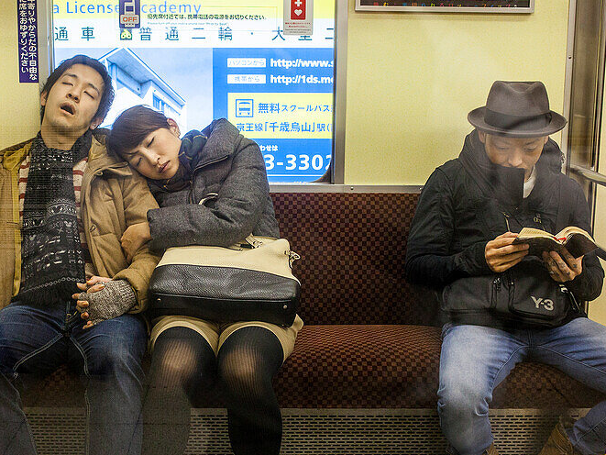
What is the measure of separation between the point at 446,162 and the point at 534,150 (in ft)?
0.93

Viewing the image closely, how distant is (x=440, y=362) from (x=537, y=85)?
0.93 meters

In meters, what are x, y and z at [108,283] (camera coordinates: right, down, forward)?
(-0.58, 0.17, 2.20)

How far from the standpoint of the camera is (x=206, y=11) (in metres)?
2.16

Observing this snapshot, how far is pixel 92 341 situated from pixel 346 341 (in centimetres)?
81

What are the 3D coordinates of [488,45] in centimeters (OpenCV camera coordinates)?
(58, -58, 245)

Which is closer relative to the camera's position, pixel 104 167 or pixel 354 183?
pixel 104 167

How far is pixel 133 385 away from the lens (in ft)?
7.06

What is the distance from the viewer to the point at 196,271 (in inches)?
86.1

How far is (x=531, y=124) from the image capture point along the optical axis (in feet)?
7.88

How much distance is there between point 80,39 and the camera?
7.08ft

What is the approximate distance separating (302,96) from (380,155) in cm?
35

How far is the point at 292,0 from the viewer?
2.32 meters

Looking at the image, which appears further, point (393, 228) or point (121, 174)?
point (393, 228)

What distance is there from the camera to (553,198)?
2314 millimetres

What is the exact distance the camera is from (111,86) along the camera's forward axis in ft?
7.18

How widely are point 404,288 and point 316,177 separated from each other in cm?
49

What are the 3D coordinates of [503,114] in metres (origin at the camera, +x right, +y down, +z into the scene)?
(0.62, -0.35, 2.42)

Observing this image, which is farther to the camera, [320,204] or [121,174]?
[320,204]

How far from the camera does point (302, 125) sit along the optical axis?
8.36ft

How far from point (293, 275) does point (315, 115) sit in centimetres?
55
